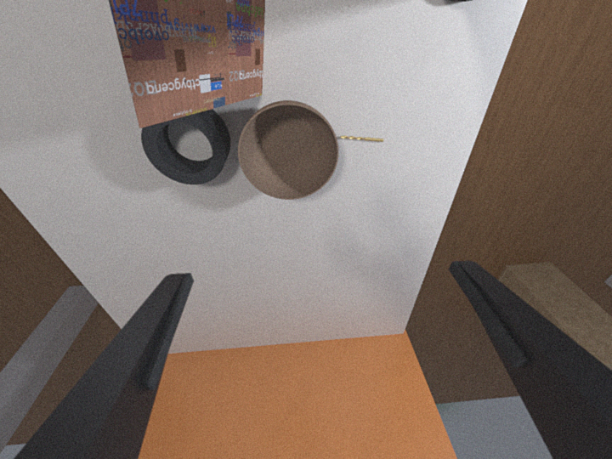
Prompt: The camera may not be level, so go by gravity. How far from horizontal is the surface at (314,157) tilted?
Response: 50 deg

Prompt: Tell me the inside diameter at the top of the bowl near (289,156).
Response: 13.9 cm

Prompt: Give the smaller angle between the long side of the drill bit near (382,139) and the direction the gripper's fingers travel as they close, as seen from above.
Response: 6 deg

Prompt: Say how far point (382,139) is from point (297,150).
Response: 14.1 cm

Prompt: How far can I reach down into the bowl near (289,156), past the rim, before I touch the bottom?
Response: 6.5 cm

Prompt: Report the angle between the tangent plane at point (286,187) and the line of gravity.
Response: 16 deg

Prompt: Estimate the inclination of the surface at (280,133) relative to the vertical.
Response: 90 deg

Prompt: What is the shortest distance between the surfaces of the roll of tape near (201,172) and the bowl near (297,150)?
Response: 2.2 cm

